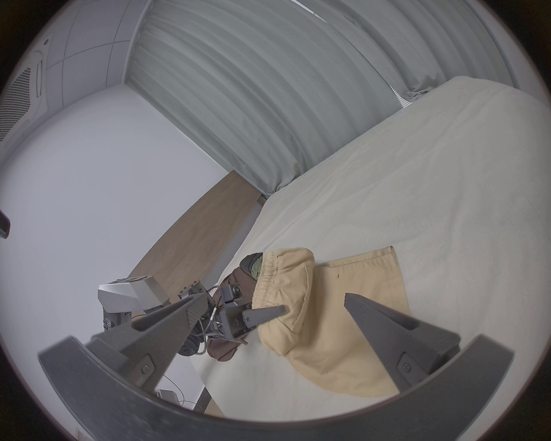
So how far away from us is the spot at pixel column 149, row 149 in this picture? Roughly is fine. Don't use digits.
one hundred one centimetres
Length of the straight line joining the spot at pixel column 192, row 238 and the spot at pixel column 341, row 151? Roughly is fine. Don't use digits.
one hundred twenty-two centimetres
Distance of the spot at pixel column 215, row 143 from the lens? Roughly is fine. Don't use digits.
one hundred thirty-one centimetres
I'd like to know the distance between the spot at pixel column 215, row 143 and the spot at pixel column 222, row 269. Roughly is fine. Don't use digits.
one hundred sixteen centimetres
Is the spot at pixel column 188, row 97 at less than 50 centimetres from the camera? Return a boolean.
false
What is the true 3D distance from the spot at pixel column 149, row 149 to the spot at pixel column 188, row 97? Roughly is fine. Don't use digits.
sixty-one centimetres
